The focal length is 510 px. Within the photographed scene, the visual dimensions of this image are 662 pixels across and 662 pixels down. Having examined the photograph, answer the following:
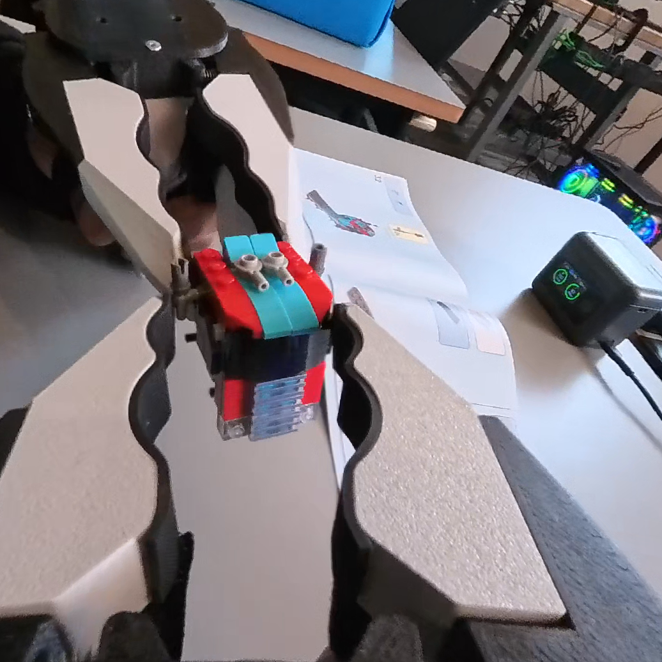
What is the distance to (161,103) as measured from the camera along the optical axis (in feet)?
0.682

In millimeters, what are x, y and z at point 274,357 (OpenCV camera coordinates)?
(-17, 7, 136)

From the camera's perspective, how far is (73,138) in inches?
6.39

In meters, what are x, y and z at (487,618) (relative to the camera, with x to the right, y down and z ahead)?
(0.018, 0.035, 0.065)

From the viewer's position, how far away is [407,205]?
0.483 meters

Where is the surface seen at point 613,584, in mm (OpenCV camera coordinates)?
(35, 33, 71)

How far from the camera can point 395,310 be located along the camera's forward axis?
31.8cm

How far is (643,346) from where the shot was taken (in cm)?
48.7

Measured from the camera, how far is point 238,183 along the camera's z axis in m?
0.187

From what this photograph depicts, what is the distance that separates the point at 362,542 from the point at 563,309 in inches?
15.96

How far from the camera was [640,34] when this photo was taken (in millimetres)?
2523

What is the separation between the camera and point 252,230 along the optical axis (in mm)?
198

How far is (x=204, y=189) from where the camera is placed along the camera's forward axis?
22.4 centimetres
